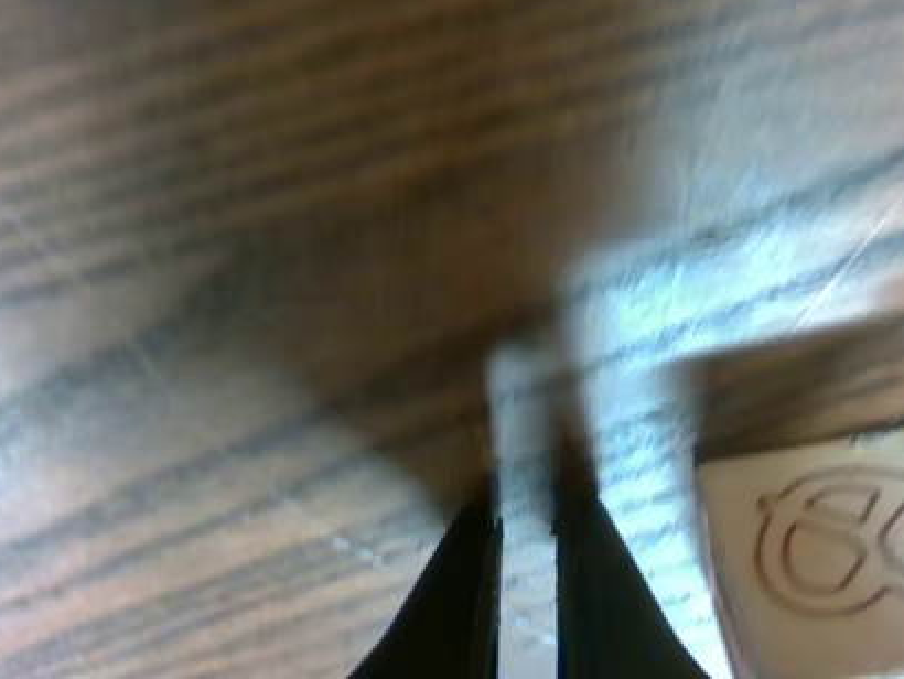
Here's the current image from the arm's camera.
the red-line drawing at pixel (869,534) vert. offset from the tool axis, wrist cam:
13mm up.
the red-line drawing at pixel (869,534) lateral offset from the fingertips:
40mm right.
